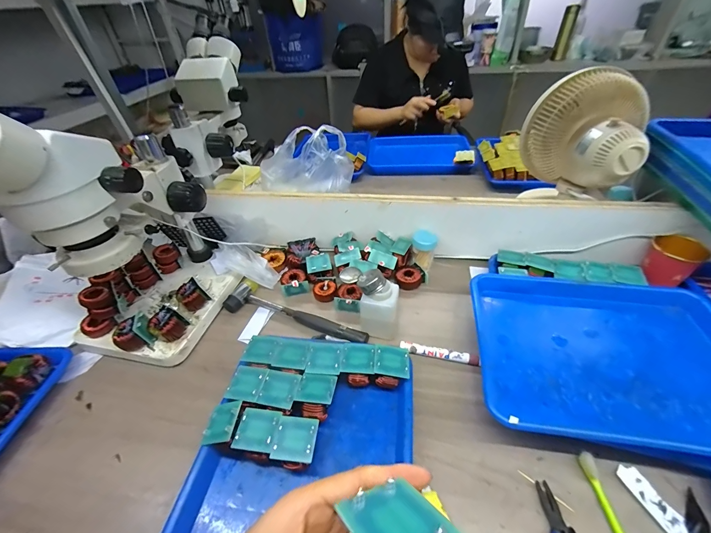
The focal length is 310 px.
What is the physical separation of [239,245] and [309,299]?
18.7 centimetres

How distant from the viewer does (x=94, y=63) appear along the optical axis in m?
0.74

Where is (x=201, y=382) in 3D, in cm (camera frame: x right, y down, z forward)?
(-23.2, 17.4, 46.3)

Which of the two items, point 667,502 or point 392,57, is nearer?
point 667,502

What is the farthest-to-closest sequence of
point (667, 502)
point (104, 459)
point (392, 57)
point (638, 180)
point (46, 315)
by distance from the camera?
point (392, 57)
point (638, 180)
point (46, 315)
point (104, 459)
point (667, 502)

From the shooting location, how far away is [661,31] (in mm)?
1620

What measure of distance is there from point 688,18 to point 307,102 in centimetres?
205.6

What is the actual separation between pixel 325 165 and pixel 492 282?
1.366ft

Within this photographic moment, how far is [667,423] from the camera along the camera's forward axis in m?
0.36

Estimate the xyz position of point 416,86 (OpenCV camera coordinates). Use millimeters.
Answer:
(233, -689, 1182)

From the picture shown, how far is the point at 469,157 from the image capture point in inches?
35.89

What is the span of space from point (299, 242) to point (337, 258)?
10.7 cm

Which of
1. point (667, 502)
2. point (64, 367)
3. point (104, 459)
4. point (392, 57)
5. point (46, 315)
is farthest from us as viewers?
point (392, 57)

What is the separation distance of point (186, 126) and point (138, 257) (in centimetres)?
29.0

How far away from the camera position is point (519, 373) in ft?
1.36

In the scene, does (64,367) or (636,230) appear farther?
(636,230)

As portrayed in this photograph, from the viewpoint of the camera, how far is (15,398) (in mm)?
423

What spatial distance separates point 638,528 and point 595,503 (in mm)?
39

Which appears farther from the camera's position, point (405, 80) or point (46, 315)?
point (405, 80)

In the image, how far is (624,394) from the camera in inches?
15.19

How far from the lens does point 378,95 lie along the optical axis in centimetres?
124.2

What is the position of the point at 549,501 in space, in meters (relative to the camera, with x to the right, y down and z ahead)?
(0.206, 0.249, 0.327)

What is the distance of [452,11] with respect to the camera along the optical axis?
3.087ft
